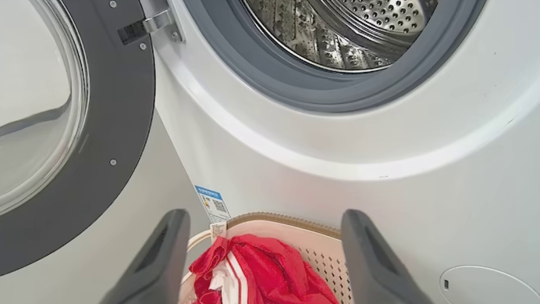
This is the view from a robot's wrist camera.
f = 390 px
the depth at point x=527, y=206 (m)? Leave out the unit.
0.322
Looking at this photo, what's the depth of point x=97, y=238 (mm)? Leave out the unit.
813
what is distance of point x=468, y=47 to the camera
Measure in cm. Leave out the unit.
29.7
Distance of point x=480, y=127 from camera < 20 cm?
Nope
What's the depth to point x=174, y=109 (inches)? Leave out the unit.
21.5
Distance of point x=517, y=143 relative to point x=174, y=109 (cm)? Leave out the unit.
41.4
